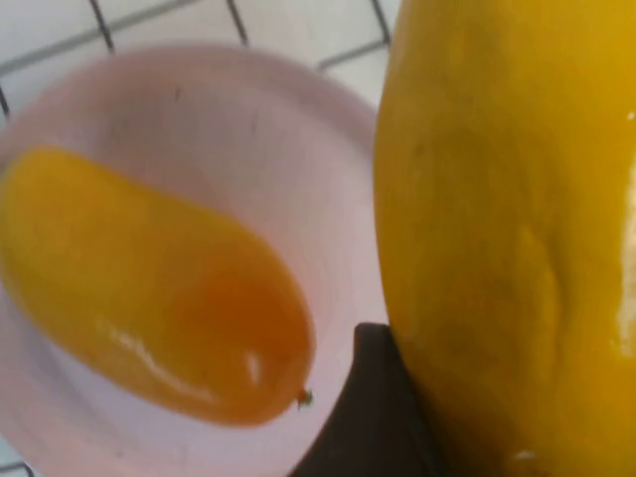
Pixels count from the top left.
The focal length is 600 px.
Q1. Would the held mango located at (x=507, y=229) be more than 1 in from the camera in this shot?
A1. yes

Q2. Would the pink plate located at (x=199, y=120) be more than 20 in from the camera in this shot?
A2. no

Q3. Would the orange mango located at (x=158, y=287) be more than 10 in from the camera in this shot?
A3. no

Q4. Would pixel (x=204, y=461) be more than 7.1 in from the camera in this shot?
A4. yes

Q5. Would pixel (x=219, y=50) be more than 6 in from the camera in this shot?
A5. yes

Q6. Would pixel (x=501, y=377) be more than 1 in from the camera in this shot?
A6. yes

